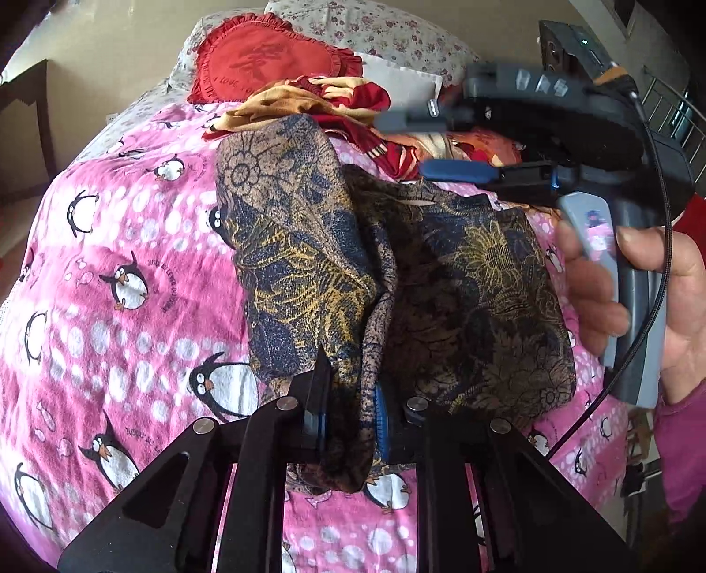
(1) Is point column 557, row 178 more in the foreground than point column 538, row 251?
A. No B. Yes
Solution: B
(2) Taking 46 cm as the threshold, is point column 191, row 276 beyond it from the camera?
A. No B. Yes
Solution: A
(3) Camera distance of point column 324, row 381?
A. 8.8 cm B. 13.8 cm C. 21.7 cm D. 34.1 cm
Solution: A
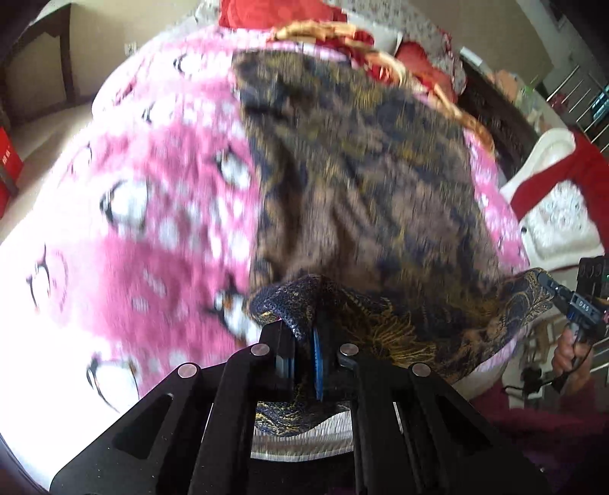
(4) Is point column 184, row 123 more in the foreground than point column 439, row 119?
A. Yes B. No
Solution: A
(5) Taking 47 cm as the threshold, is point column 310, row 241 beyond it from the camera?
A. No B. Yes
Solution: A
(6) Camera distance of point column 436, row 77?
A. 36.6 cm B. 72.6 cm C. 18.5 cm D. 143.9 cm
Solution: B
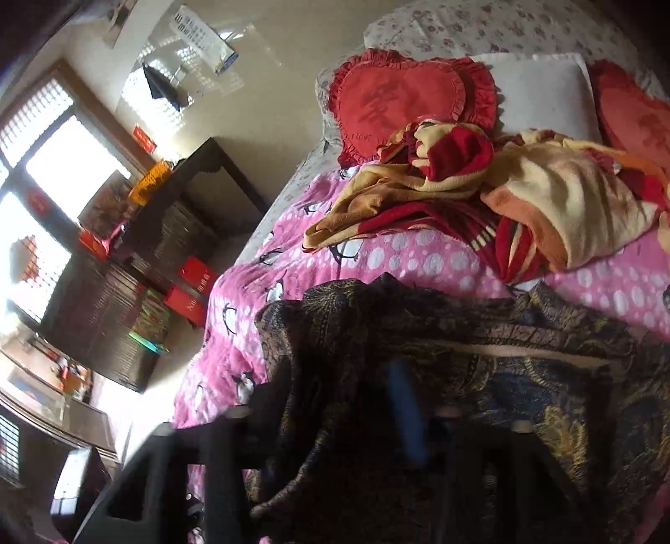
(7) Is point column 412, row 422 more in the foreground than point column 241, row 139?
A. No B. Yes
Solution: B
(8) Taking 300 cm as the threshold, is point column 135, row 404 beyond it from the camera?
A. Yes B. No
Solution: B
(9) Camera distance of point column 168, row 215?
A. 182.0 cm B. 462.5 cm C. 290.1 cm
Solution: A
